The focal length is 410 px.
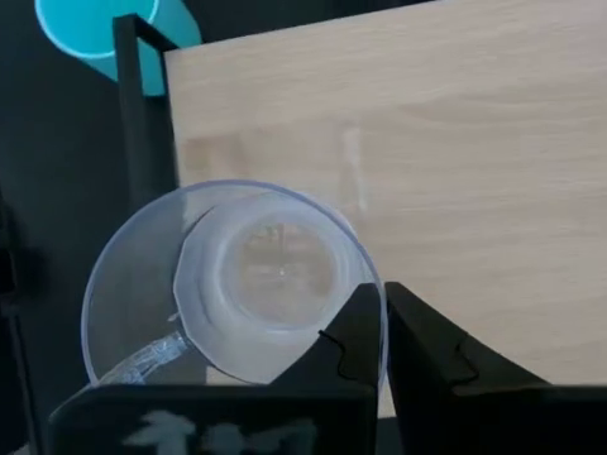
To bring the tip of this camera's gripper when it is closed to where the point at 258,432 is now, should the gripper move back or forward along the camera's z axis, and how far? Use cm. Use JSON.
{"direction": "back", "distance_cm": 7.2}

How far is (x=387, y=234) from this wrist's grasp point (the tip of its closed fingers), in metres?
0.100

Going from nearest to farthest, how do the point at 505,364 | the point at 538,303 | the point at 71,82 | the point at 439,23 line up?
the point at 505,364 < the point at 538,303 < the point at 439,23 < the point at 71,82

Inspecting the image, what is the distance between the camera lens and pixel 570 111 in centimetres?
19.2

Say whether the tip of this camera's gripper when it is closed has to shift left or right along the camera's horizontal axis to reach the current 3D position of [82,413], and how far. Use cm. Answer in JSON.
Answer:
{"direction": "left", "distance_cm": 3.9}

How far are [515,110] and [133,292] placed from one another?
190 mm

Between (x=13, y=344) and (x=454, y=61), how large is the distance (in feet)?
1.479

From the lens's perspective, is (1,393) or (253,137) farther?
(1,393)

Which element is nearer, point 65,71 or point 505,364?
point 505,364

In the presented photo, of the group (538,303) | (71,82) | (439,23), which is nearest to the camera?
(538,303)

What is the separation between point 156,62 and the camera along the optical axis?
22.8 cm

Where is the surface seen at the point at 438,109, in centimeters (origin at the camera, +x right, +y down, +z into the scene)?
(7.1, -6.2, 20.8)

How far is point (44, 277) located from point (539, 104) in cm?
42.7

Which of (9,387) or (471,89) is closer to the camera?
(471,89)

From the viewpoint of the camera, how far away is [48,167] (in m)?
0.403

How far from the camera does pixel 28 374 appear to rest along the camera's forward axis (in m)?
0.402

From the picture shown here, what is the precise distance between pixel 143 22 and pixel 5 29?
31.3 centimetres

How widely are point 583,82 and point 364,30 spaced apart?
0.379 ft

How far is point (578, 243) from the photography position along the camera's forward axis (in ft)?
0.613

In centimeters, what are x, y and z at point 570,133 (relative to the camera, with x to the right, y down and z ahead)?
(13.3, -4.7, 19.1)

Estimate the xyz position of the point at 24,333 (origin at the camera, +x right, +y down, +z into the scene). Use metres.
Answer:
(-0.258, 0.099, 0.401)

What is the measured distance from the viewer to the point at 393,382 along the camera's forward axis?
0.292 ft

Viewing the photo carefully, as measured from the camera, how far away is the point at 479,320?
19.3 cm

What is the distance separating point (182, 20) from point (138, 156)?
0.204m

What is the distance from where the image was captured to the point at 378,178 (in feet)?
0.692

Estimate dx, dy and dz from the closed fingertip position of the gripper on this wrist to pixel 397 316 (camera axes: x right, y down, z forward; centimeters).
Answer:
(-0.1, 0.0, -2.5)

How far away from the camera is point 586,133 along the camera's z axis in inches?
7.47
